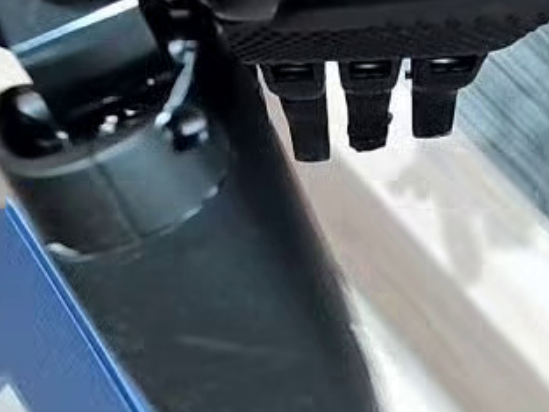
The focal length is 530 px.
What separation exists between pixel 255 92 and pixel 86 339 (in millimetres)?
216

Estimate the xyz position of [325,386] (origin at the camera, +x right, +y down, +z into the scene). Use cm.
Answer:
(0.7, 2.6, 7.5)

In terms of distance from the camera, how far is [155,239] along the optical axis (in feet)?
0.190

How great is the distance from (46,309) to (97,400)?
50 millimetres

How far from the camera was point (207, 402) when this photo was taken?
2.80 inches

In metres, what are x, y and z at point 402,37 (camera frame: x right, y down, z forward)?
(0.016, -0.021, 0.066)

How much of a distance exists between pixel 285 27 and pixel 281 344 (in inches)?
1.55

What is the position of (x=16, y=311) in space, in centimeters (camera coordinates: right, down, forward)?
(-13.0, 5.3, 28.1)

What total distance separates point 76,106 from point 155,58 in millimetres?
11

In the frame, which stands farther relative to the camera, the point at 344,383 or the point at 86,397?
the point at 86,397

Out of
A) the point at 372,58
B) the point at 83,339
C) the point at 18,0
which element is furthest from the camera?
the point at 83,339

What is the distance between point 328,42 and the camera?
0.218 feet

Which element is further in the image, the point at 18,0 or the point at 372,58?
the point at 372,58

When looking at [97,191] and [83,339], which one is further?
[83,339]

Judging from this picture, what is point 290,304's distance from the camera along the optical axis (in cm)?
6.8

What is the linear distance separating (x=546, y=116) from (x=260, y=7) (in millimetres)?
561

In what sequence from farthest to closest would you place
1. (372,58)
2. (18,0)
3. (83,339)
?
(83,339)
(372,58)
(18,0)

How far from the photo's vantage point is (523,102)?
0.543m

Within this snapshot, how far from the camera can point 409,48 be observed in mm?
70

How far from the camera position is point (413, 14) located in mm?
59

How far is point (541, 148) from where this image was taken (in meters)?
0.542

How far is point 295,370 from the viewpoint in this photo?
7.2cm

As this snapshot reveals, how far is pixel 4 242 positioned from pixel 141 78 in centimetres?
25.1
